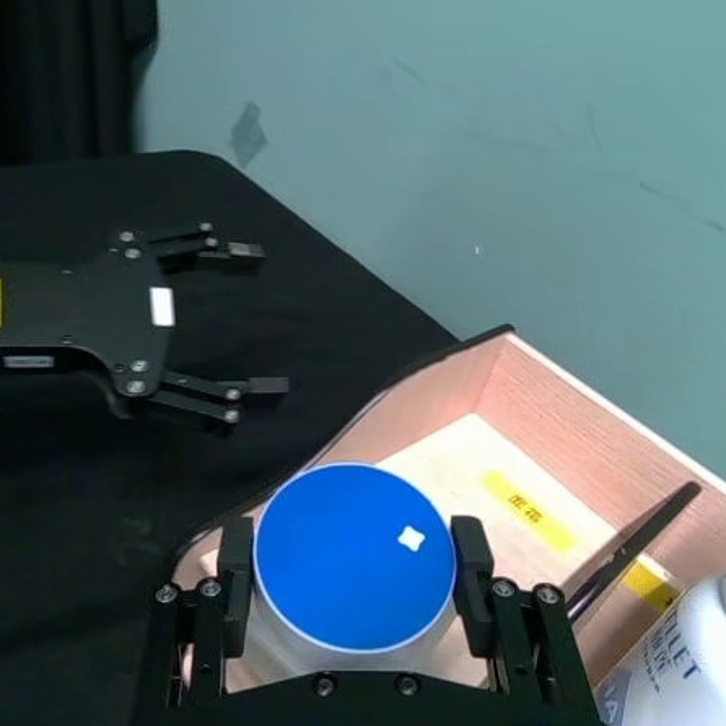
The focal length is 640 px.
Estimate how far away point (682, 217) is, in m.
0.40
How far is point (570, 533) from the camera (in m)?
0.30
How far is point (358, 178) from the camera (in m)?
0.61
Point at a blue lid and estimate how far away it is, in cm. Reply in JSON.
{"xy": [354, 551], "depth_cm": 14.9}
